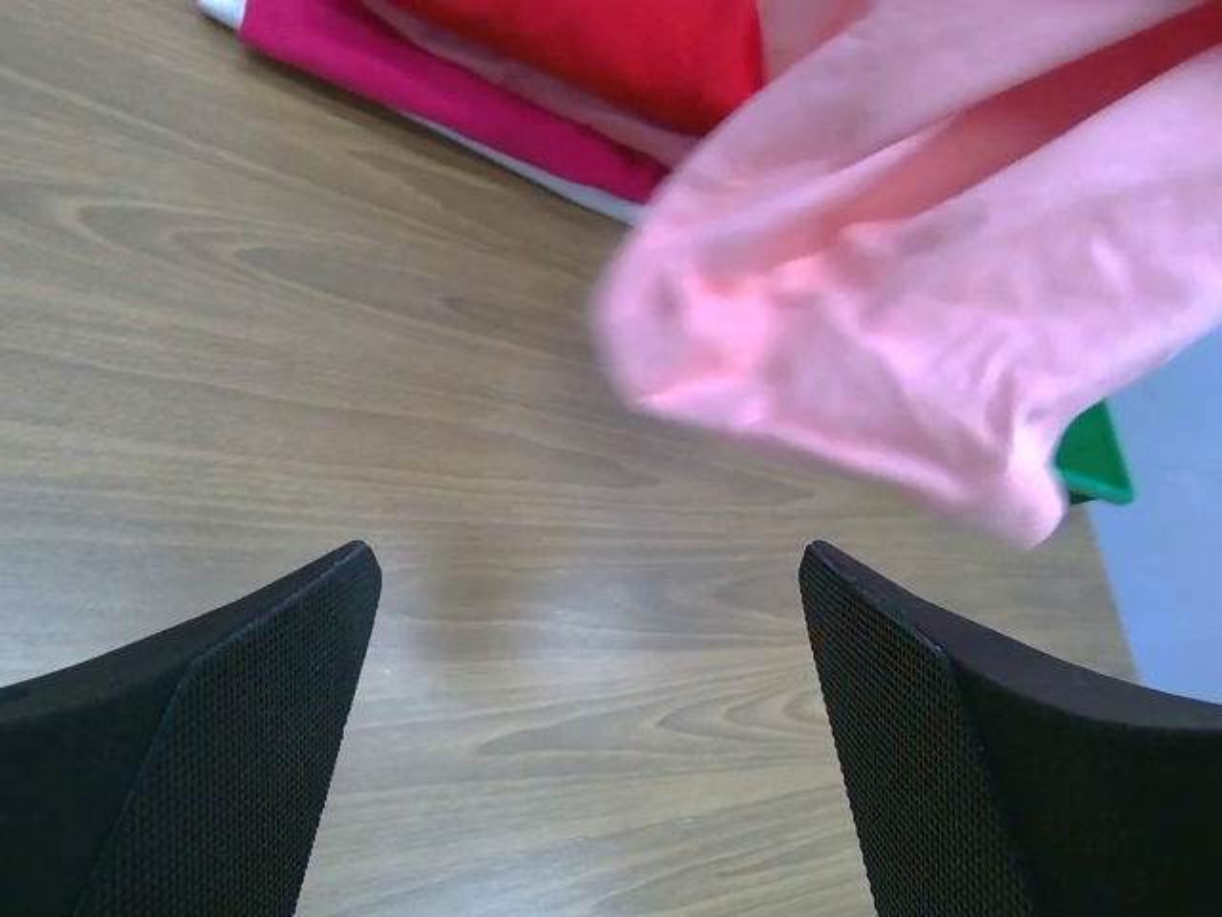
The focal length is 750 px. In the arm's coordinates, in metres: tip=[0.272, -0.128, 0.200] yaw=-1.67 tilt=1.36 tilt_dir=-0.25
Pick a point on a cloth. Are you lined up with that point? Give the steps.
Cloth: pixel (676, 62)
Spot straight below the gripper: (325, 682)
Gap right in the picture ≈ 0.087 m
Gap up in the picture ≈ 0.284 m
Picture right, in the arm's axes = (cos(yaw), sin(yaw)) = (cos(-1.67), sin(-1.67)) = (-0.099, -0.995)
Picture up, in the arm's axes = (-sin(yaw), cos(yaw)) = (0.995, -0.099)
Move = gap right × picture right + gap up × picture up = 0.087 × (-0.099, -0.995) + 0.284 × (0.995, -0.099) = (0.274, -0.115) m
Goal = tip + move = (0.272, -0.128) + (0.274, -0.115) = (0.546, -0.243) m
Length of the move = √(0.274² + (-0.115)²) = 0.297 m
Lined up (within 0.02 m)? 0.297 ≥ 0.02, so no
